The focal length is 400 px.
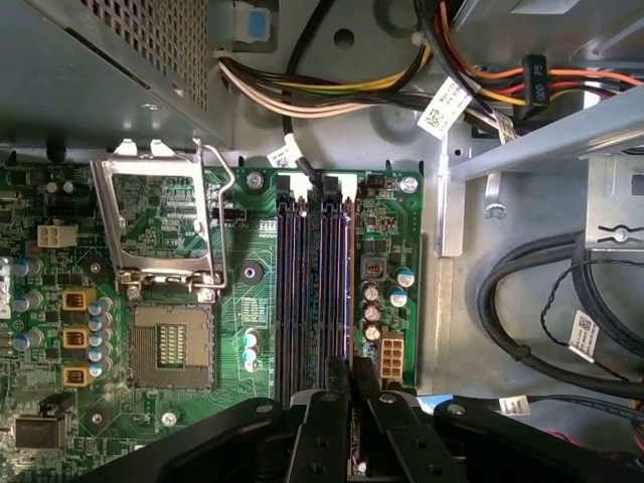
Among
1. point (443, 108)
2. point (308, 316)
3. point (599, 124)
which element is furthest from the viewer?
point (308, 316)

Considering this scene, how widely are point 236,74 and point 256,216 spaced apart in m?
0.063

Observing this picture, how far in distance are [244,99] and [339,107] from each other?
4.7cm

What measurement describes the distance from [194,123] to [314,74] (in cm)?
7.6

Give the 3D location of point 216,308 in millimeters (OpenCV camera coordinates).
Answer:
(-51, 30, 191)

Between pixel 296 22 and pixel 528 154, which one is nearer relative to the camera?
pixel 528 154

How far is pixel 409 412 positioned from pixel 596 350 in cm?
14.8

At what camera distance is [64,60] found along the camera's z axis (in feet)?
0.276

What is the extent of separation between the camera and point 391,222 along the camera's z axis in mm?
188

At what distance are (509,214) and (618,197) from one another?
0.192 ft

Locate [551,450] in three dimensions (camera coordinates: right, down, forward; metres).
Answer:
(0.048, 0.043, 0.083)

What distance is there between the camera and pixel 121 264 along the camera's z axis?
0.600 ft

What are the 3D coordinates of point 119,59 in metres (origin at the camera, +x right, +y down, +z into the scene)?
(-0.046, -0.042, 0.089)

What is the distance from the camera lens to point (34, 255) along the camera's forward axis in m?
0.184

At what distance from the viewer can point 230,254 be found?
7.41 inches

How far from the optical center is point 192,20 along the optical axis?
136 mm

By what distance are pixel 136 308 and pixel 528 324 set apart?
0.196 m

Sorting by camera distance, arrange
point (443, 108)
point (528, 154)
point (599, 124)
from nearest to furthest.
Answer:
1. point (599, 124)
2. point (528, 154)
3. point (443, 108)

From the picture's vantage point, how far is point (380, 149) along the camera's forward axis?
7.69 inches

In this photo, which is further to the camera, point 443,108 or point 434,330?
point 434,330

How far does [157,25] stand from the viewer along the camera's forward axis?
0.356 feet

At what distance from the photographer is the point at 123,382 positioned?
0.634 feet
